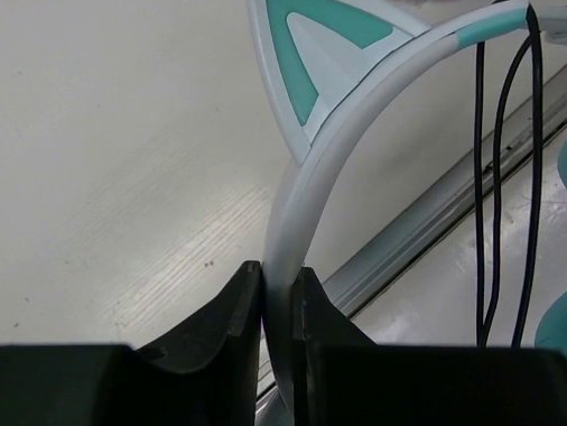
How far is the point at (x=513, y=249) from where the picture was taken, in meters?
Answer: 0.398
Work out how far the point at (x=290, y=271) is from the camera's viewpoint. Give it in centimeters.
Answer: 12.8
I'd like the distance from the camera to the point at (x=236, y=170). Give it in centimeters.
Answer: 41.1
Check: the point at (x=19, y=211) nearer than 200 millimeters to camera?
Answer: No
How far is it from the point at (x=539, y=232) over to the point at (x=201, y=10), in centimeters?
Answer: 37.6
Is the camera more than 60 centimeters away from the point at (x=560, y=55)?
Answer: No
